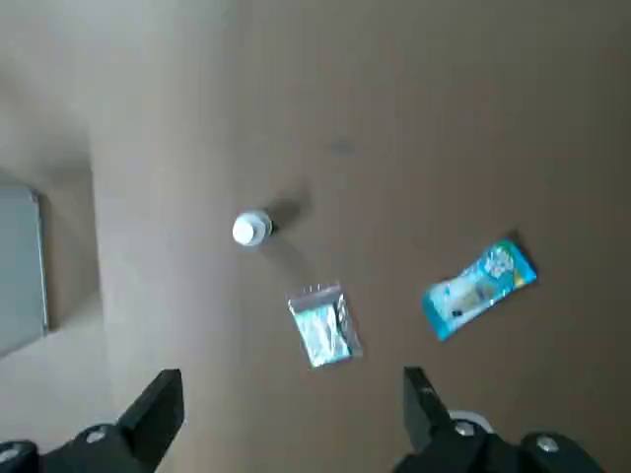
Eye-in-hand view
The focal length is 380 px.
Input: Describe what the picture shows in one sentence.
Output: A small white-topped item, a clear packet with light blue contents and a bright blue wrapper lie spread out on a plain brownish surface, with black gripper parts at the bottom edge and a grey panel at the left.
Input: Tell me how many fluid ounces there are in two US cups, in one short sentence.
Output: Two US cups hold 16 US fluid ounces.
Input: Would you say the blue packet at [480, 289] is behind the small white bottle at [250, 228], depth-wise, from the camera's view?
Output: Yes
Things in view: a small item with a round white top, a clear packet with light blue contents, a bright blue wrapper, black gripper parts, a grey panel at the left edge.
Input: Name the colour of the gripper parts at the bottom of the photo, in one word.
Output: Black
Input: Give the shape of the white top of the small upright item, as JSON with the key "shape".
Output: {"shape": "round"}
